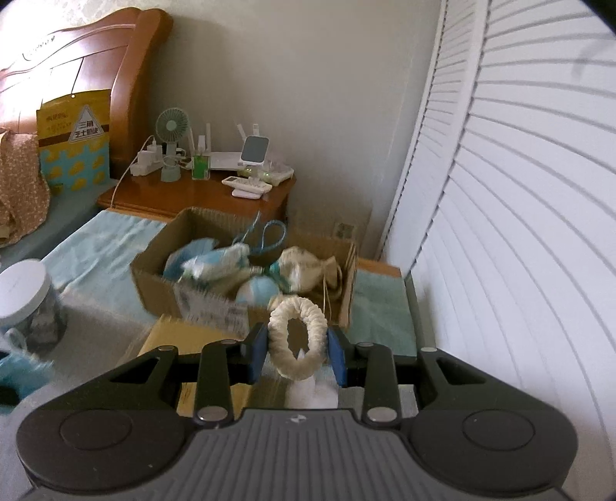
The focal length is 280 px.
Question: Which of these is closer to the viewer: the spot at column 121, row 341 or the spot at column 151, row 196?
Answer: the spot at column 121, row 341

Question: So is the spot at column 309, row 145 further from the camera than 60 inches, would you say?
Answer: no

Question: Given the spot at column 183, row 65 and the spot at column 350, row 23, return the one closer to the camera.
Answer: the spot at column 350, row 23

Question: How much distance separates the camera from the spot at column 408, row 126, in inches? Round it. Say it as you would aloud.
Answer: twenty-nine inches

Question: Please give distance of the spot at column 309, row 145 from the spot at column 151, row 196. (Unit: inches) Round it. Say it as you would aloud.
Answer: twenty inches

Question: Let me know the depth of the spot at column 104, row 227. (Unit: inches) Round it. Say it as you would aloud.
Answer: seventeen inches

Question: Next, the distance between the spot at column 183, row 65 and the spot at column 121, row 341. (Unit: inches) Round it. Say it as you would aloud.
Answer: thirty-seven inches

